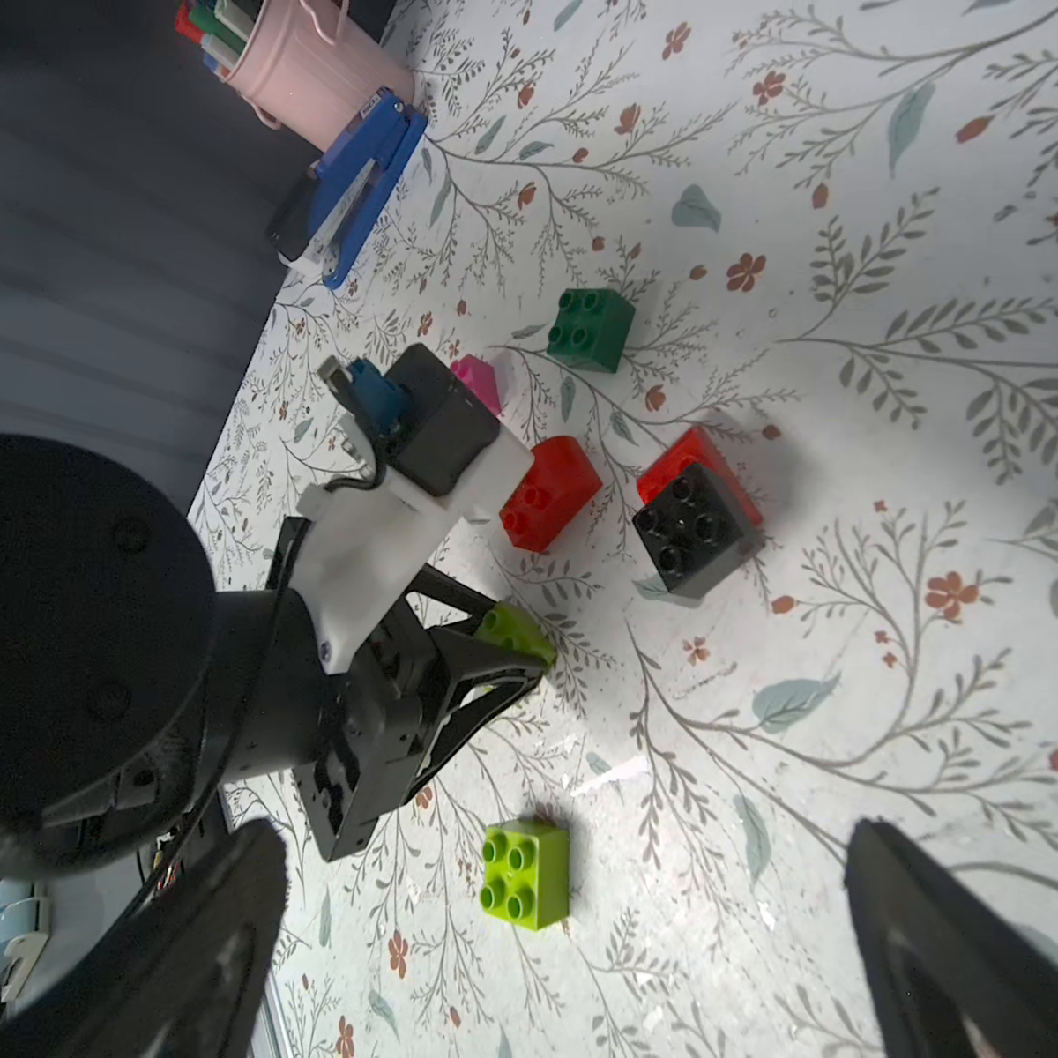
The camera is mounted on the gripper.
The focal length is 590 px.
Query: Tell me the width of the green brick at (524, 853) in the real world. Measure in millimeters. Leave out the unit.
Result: 35
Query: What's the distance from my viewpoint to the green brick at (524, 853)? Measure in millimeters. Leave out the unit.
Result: 239
